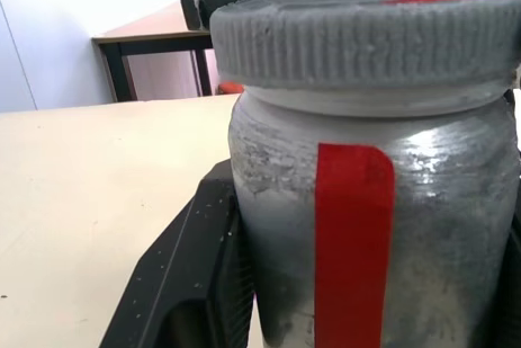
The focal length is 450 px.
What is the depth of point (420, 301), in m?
0.06
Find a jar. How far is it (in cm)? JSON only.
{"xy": [374, 241], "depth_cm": 6.0}
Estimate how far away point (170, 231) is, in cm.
7.0
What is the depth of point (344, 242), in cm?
6.0
